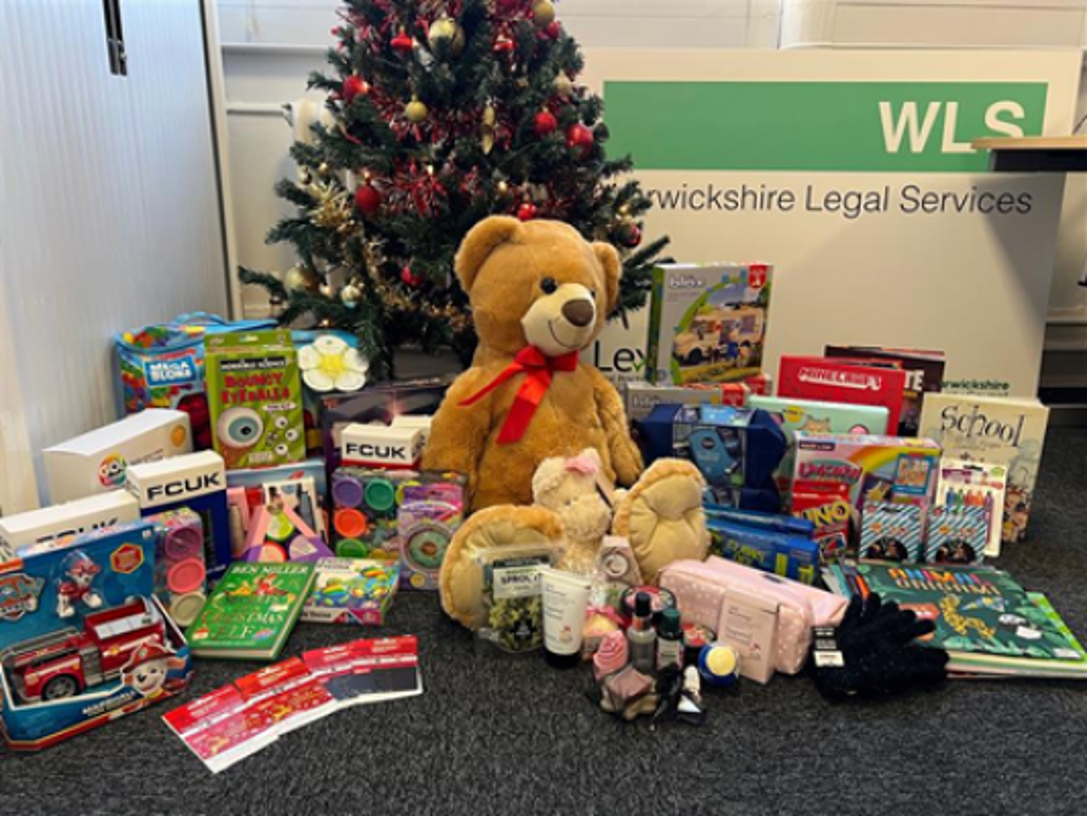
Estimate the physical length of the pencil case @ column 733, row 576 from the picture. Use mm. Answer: 269 millimeters
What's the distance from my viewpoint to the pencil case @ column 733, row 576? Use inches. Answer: 66.4 inches
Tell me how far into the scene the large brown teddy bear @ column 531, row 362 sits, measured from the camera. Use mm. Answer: 1877 millimeters
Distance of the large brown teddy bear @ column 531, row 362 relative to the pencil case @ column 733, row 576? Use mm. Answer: 488 millimeters
